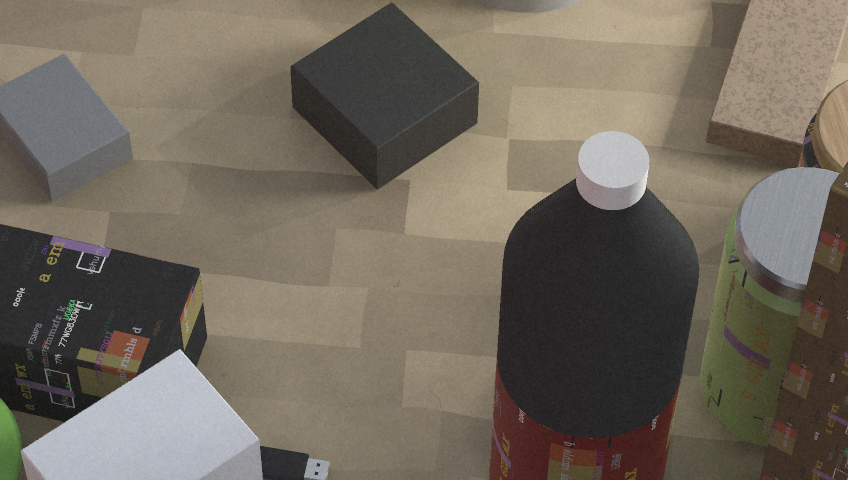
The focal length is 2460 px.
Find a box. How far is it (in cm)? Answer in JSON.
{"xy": [384, 95], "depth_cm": 140.4}
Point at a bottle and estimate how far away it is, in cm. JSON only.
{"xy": [593, 326], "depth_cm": 107.3}
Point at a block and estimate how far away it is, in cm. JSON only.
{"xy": [61, 127], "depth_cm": 140.4}
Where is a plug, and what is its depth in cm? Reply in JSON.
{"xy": [291, 465], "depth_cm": 130.1}
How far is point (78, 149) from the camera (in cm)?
139.5
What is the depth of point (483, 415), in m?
1.33
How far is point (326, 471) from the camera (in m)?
1.30
